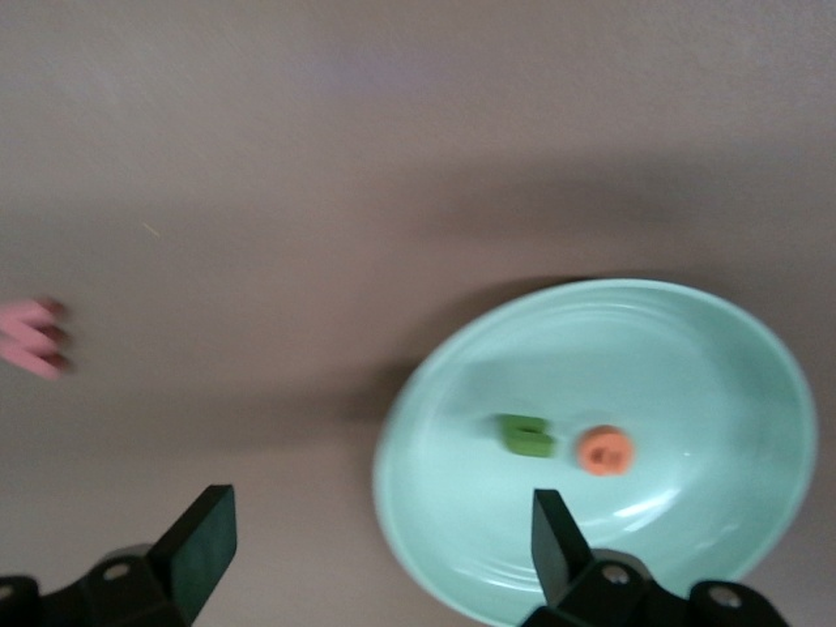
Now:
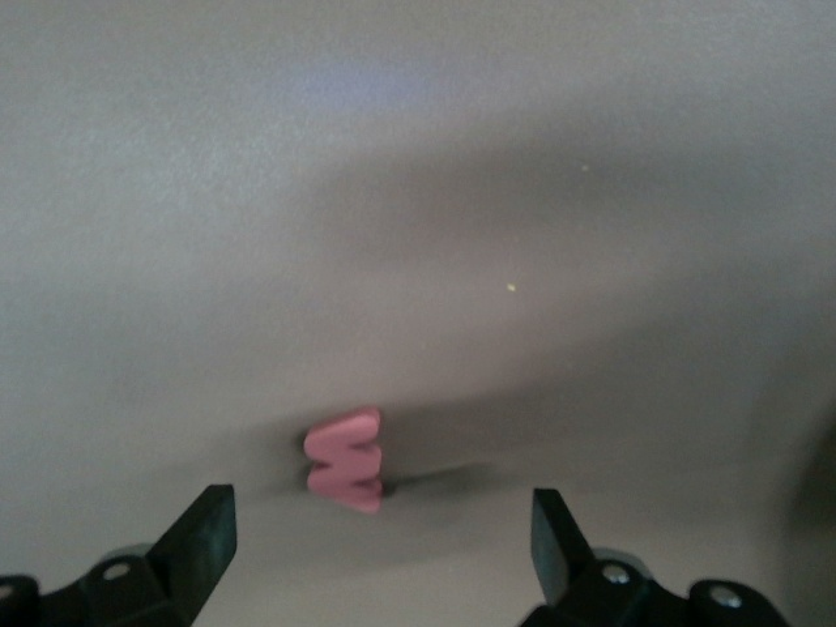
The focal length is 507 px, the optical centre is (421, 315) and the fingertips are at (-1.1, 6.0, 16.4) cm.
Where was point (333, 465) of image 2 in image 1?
[18, 340]
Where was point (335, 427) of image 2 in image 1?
[20, 311]
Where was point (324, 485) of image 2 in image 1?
[12, 354]
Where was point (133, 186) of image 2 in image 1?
out of view
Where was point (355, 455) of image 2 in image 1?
[37, 335]
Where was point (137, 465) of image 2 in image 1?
out of view
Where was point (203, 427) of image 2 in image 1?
out of view
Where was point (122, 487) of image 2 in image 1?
out of view
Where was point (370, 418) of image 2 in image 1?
[50, 309]
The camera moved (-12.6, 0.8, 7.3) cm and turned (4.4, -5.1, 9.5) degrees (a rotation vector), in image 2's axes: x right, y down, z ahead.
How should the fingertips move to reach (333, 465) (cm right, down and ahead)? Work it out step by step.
Match in image 1: (18, 340)
Lens distortion: small
With the camera's turn undone = (18, 340) rotated by (-4.4, 5.1, -9.5) degrees = (95, 436)
Disparity in x = 95 - 333 = -238 px
Pixels from centre = 95 - 421 = -326 px
Depth = (focal length × move right - pixels from centre × move ahead) / disparity = (507 × (-12.6) - (-326) × 7.3) / (-238) = (-6388.2 - (-2379.8)) / (-238) = -4008.4 / (-238) = 16.8 cm
Right of the camera = (x - centre x) × depth / focal length = (333 - 421) × 16.8 / 507 = -2.9 cm
Down from the camera = (y - centre y) × depth / focal length = (465 - 315) × 16.8 / 507 = 5.0 cm
From the fingertips = (right, down, depth) - fingertips = (-2.9, 5.0, 16.8) - (-1.1, 6.0, 16.4) = (-1.8, -1.0, 0.4) cm
If I closed now, would that point be between the fingertips? maybe
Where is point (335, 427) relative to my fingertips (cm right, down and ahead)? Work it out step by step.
Match in image 1: (20, 311)
Lens distortion: small
With the camera's turn undone = (20, 311) rotated by (-4.4, 5.1, -9.5) degrees = (94, 408)
Disparity in x = 94 - 335 = -241 px
Pixels from centre = 94 - 421 = -327 px
Depth = (focal length × move right - pixels from centre × move ahead) / disparity = (507 × (-12.6) - (-327) × 7.3) / (-241) = (-6388.2 - (-2387.1)) / (-241) = -4001.1 / (-241) = 16.6 cm
Right of the camera = (x - centre x) × depth / focal length = (335 - 421) × 16.6 / 507 = -2.8 cm
Down from the camera = (y - centre y) × depth / focal length = (427 - 315) × 16.6 / 507 = 3.7 cm
From the fingertips = (right, down, depth) - fingertips = (-2.8, 3.7, 16.6) - (-1.1, 6.0, 16.4) = (-1.7, -2.3, 0.2) cm
If I closed now, would that point be between the fingertips? no
